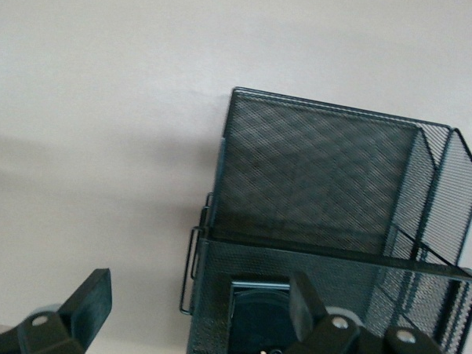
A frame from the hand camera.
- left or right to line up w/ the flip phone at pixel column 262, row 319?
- right
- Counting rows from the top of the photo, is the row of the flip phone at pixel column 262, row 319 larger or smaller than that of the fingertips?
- larger
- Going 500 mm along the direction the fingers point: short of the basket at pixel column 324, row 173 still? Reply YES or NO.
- NO
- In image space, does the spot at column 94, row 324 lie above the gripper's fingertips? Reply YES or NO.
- NO
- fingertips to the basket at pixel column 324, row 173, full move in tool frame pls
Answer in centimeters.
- 14.6 cm to the right; 2.3 cm up; 23.8 cm forward
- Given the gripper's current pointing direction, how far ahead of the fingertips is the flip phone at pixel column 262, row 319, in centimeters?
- approx. 10.7 cm
